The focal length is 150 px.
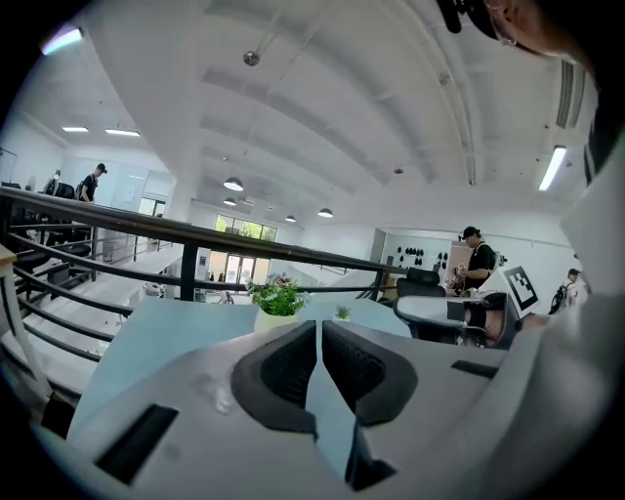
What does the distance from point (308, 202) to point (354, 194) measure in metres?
2.279

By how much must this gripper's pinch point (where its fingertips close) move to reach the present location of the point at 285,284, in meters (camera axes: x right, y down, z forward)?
(-0.093, 0.045, 0.290)

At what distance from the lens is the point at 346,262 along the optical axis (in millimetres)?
979

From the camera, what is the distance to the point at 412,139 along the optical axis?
7.740 ft

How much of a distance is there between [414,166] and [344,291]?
13.392 feet

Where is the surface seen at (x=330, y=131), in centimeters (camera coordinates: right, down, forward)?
(34.1, -281.7, 295.0)

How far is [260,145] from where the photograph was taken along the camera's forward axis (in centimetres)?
347.3

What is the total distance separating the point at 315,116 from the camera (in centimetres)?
257.3

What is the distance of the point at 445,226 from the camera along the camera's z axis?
3.046 m

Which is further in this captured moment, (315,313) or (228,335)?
(315,313)

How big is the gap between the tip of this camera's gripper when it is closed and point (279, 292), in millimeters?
305

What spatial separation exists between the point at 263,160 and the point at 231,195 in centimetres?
236.4

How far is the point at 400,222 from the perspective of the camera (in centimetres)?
404.5

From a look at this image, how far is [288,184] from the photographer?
5.417 m

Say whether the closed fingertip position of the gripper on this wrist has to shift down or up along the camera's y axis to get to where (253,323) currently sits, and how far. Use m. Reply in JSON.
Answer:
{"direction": "down", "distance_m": 0.180}

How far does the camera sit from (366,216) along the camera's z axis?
499.8cm

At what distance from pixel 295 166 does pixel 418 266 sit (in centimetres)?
568.7

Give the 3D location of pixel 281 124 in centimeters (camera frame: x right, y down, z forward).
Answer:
(-80.9, -294.7, 281.0)

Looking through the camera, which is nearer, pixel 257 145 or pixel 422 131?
pixel 422 131

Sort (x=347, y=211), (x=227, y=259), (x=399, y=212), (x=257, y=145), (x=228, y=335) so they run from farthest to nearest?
(x=227, y=259) > (x=347, y=211) > (x=399, y=212) > (x=257, y=145) > (x=228, y=335)

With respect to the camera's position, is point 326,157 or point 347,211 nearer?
point 326,157

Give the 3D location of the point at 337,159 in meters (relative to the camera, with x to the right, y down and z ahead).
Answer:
(0.620, -2.637, 3.907)

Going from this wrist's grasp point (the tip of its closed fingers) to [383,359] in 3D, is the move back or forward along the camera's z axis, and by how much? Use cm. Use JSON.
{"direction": "back", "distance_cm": 4.9}

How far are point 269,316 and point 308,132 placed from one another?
4008 mm

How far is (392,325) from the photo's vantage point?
60.1 cm

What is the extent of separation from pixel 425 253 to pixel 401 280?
4.749m

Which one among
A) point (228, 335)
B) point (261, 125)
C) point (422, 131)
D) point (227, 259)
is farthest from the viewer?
point (227, 259)
